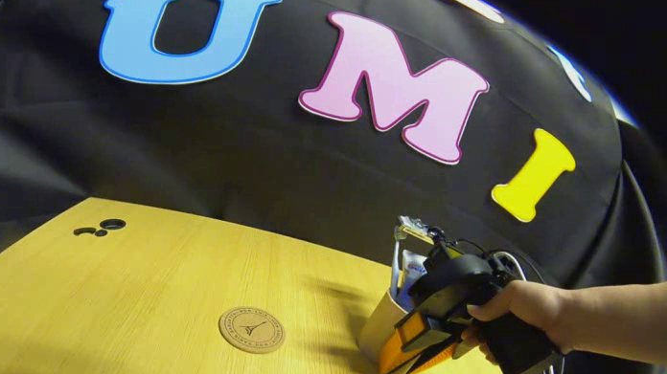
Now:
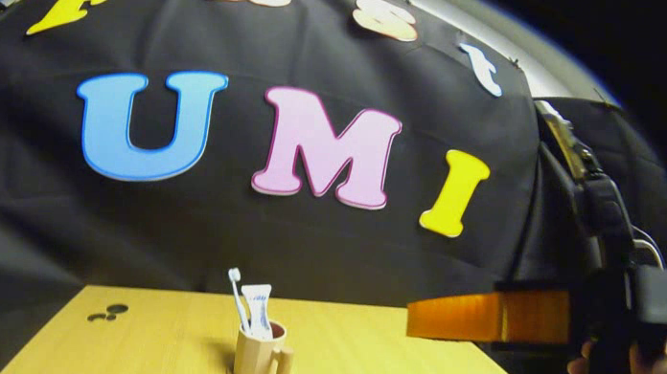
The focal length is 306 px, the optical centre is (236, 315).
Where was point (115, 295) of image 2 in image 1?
[116, 209]
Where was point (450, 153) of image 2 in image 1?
[539, 131]
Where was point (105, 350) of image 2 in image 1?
[83, 267]
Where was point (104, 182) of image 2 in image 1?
[120, 87]
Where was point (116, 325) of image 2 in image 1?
[104, 242]
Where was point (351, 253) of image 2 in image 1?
[406, 208]
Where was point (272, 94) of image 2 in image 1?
[337, 17]
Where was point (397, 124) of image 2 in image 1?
[483, 84]
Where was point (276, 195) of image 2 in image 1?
[328, 119]
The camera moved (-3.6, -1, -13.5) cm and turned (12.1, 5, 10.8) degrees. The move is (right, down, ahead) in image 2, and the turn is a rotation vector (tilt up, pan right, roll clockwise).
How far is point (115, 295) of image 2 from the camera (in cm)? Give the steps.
Match in image 1: (116, 209)
Lens distortion: too large to triangulate
Estimated depth ~ 77.4 cm
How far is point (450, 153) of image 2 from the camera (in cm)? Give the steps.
Match in image 1: (539, 131)
Lens distortion: too large to triangulate
Estimated depth ~ 56.8 cm
